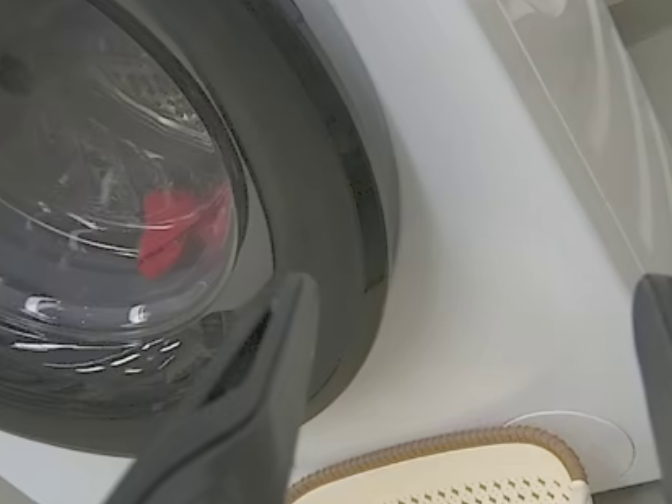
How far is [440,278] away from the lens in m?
0.516

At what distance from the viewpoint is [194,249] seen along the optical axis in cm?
64.0

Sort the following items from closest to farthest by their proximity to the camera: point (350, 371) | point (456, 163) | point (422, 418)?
point (456, 163), point (350, 371), point (422, 418)

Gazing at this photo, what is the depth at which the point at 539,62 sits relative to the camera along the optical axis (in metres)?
0.476

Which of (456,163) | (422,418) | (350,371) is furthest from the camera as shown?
(422,418)

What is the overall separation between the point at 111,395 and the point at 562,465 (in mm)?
339

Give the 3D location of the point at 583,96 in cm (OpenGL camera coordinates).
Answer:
(17.8, 11.3, -55.7)

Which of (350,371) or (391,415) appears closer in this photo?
(350,371)

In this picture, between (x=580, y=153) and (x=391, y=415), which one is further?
(x=391, y=415)

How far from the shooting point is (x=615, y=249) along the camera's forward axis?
48.8 centimetres

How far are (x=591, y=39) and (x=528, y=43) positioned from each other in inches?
9.52

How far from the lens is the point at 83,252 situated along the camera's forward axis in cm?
68.5

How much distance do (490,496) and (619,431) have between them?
115mm

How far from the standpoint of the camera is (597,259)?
479mm

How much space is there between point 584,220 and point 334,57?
17.9cm

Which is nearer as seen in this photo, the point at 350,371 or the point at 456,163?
the point at 456,163

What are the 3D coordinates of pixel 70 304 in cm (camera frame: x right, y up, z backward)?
(-20.4, -4.1, -65.5)

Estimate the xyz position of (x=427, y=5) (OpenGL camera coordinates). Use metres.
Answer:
(0.046, 0.125, -0.399)

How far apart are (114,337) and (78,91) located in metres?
0.189

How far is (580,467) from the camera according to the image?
510 millimetres

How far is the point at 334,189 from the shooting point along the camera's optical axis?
431mm

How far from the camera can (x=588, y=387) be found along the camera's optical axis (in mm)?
553

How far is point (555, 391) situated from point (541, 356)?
37 millimetres
